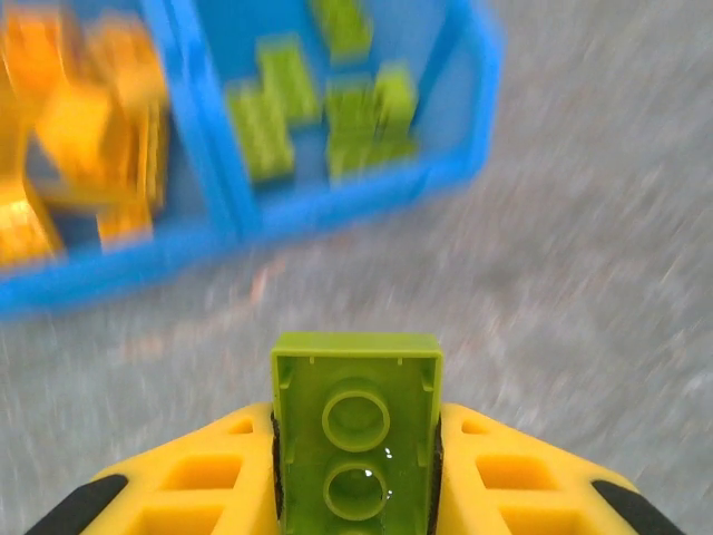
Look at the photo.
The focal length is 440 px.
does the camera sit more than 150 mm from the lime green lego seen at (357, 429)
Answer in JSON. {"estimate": false}
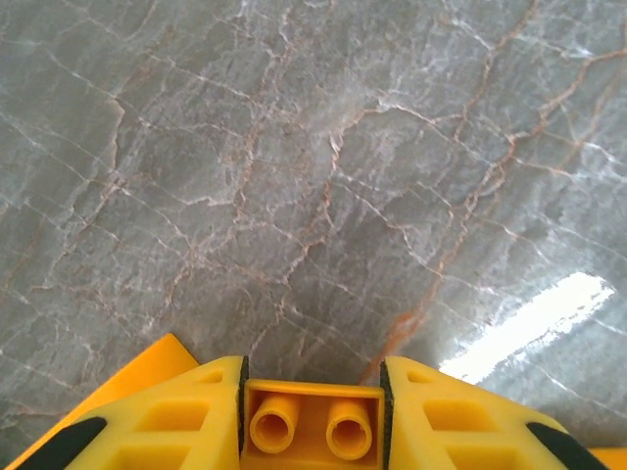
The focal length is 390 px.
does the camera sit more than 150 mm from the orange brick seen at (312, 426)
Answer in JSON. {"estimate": false}
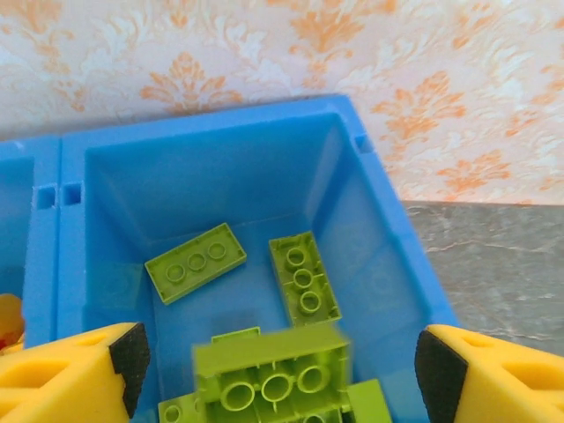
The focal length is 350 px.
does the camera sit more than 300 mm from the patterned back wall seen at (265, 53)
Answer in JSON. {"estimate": false}
